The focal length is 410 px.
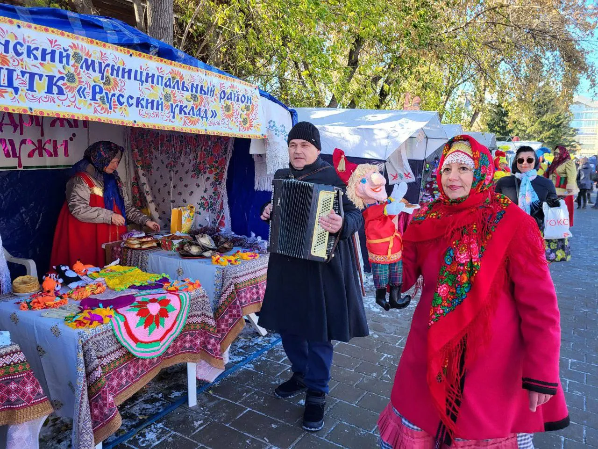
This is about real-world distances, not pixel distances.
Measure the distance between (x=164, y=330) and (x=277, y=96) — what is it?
6.77 metres

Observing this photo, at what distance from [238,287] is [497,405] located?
2.41 metres

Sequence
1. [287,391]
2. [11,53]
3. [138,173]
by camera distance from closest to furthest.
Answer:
[11,53], [287,391], [138,173]

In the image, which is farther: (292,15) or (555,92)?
(555,92)

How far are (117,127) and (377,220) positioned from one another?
428 centimetres

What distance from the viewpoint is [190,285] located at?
3121 millimetres

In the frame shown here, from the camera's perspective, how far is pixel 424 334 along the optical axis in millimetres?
1853

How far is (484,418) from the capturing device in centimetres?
166

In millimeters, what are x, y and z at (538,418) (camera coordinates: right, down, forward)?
(993, 803, 1714)

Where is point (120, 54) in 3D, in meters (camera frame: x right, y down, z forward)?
(-1.25, -1.19, 2.90)

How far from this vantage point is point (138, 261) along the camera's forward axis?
4094mm

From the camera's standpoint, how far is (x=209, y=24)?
25.3 ft

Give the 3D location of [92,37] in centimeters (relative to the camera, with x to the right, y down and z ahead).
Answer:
(-137, -124, 274)

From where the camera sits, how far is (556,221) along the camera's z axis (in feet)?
16.3

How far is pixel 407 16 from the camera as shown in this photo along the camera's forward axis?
1080 cm

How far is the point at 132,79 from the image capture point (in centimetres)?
299

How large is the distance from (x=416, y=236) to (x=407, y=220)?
466 centimetres

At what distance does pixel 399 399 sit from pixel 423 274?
23.0 inches

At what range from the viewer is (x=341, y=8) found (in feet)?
28.2

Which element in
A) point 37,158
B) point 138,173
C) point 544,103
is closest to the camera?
point 37,158

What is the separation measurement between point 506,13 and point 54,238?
1277cm

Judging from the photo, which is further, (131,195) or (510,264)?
(131,195)

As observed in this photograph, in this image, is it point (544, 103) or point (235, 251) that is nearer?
point (235, 251)
